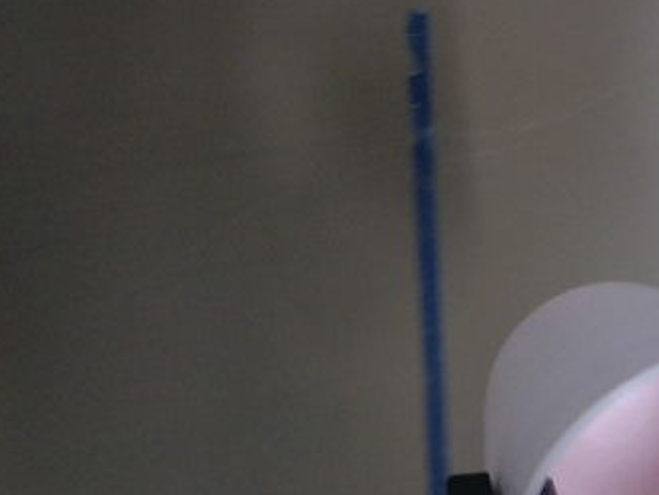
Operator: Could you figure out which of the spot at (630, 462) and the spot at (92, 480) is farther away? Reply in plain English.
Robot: the spot at (92, 480)
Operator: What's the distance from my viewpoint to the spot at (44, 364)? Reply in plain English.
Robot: It's about 34.1 cm away.
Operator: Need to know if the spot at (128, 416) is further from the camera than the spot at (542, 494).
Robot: Yes
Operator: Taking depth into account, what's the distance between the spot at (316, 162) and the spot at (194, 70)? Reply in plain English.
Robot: Estimated: 6.5 cm.
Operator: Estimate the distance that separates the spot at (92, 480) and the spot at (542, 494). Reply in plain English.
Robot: Just about 24.4 cm.
